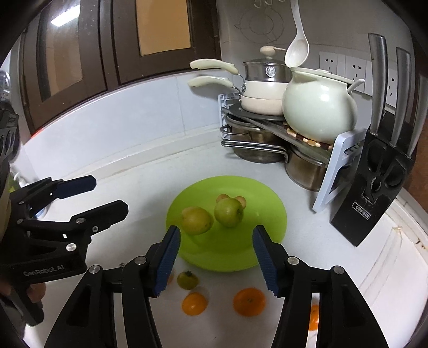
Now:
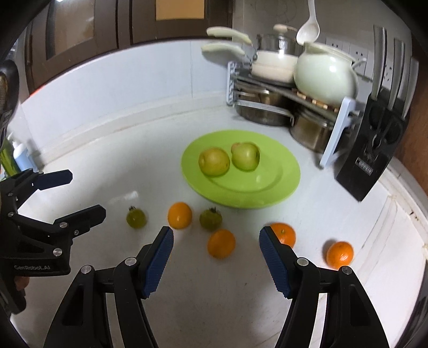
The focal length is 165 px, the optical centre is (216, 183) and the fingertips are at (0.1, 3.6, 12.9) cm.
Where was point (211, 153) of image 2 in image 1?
[191, 215]
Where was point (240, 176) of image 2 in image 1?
[223, 233]
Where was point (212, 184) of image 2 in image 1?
[194, 243]
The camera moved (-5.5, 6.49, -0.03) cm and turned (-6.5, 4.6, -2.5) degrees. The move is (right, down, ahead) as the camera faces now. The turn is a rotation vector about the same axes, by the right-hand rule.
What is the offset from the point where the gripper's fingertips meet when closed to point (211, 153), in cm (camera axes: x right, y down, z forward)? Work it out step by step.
Same point in image 1: (191, 215)
Lens distortion: small
With the camera's turn undone = (191, 215) rotated by (6.5, -4.6, 2.5) degrees = (177, 195)
Disparity in y = 195 - 153 = 42 px
Pixels from centre = 195 - 183 = 12 px
Depth = (focal length × move down - pixels from centre × move ahead) / disparity = (165 × 6.49 - 12 × (-0.03)) / 42 = (1070.85 - (-0.36)) / 42 = 1071.21 / 42 = 25.5 cm
Right of the camera = (x - centre x) × depth / focal length = (211 - 216) × 25.5 / 165 = -0.8 cm
Down from the camera = (y - centre y) × depth / focal length = (153 - 183) × 25.5 / 165 = -4.6 cm
From the fingertips = (right, down, depth) - fingertips = (-0.8, -4.6, 25.5) - (0.1, 3.6, 12.9) = (-0.9, -8.2, 12.6) cm
Would closing now pinch that exact spot? no
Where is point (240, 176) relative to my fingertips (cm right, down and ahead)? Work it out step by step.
Same point in image 1: (223, 233)
Lens distortion: small
With the camera's turn undone = (223, 233) rotated by (6.5, -4.6, 2.5) degrees = (208, 213)
Disparity in y = 213 - 176 = 37 px
Pixels from centre = 213 - 183 = 30 px
Depth = (focal length × move down - pixels from centre × move ahead) / disparity = (165 × 6.49 - 30 × (-0.03)) / 37 = (1070.85 - (-0.9)) / 37 = 1071.75 / 37 = 29.0 cm
Right of the camera = (x - centre x) × depth / focal length = (240 - 216) × 29.0 / 165 = 4.2 cm
Down from the camera = (y - centre y) × depth / focal length = (176 - 183) × 29.0 / 165 = -1.2 cm
From the fingertips = (right, down, depth) - fingertips = (4.2, -1.2, 29.0) - (0.1, 3.6, 12.9) = (4.1, -4.8, 16.1) cm
Would closing now pinch that exact spot? no
